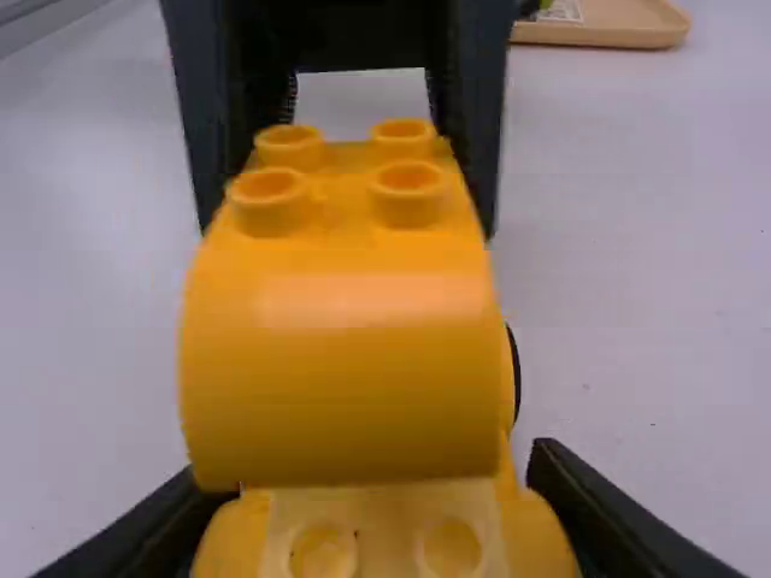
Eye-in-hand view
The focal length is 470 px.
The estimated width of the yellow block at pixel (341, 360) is 3.2 cm.
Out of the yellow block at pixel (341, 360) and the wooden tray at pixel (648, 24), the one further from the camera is the wooden tray.
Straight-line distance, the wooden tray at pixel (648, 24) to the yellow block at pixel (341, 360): 44.6 cm.
